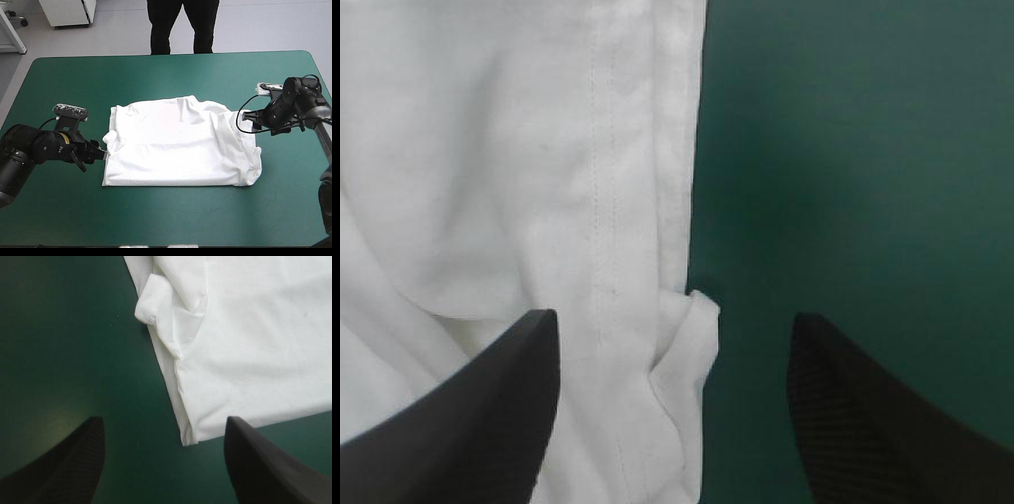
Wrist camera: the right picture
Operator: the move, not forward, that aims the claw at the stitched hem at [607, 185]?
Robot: Left 22 millimetres, then up 12 millimetres.
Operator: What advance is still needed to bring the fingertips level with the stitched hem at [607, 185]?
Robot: 78 millimetres.
